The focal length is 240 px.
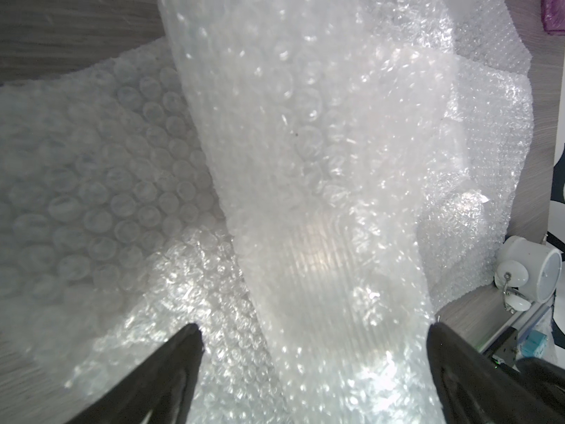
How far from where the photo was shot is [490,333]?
339mm

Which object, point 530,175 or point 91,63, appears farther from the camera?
point 530,175

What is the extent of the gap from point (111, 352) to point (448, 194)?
0.272 metres

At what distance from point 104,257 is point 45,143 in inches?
2.00

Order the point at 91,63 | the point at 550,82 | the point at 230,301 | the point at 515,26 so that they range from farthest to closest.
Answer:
the point at 550,82
the point at 515,26
the point at 230,301
the point at 91,63

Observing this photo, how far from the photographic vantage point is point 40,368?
0.407ft

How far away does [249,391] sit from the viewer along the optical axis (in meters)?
0.169

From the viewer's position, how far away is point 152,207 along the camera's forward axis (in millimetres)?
129

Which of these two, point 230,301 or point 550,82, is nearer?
point 230,301

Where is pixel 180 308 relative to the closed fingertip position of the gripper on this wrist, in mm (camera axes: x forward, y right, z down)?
(47, -68, 3)

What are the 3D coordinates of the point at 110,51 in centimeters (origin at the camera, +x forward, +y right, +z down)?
(11.2, -7.5, -6.7)

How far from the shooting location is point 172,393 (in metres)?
0.084

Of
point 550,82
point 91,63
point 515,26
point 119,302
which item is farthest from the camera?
point 550,82

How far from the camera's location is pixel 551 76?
32.5cm

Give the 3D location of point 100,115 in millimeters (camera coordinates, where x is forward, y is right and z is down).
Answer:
(113, -79, -40)

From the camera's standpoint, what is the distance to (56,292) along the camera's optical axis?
0.121 metres

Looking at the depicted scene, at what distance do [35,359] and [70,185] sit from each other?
0.075 meters

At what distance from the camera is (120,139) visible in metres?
0.118

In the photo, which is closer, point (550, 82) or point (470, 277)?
point (470, 277)

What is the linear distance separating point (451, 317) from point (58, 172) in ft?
1.243

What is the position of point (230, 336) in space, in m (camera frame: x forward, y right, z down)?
(0.158, -0.032, 0.074)

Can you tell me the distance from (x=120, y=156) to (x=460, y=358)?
15.5 cm

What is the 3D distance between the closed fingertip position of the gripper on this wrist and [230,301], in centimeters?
7.3

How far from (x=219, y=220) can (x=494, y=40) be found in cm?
34.4

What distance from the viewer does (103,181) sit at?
11.9 centimetres

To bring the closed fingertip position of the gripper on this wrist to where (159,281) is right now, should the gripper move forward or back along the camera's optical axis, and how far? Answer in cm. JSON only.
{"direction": "forward", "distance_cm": 4.1}

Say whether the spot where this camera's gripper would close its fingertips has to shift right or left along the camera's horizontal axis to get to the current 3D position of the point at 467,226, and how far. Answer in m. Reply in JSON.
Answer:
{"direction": "right", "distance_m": 0.177}
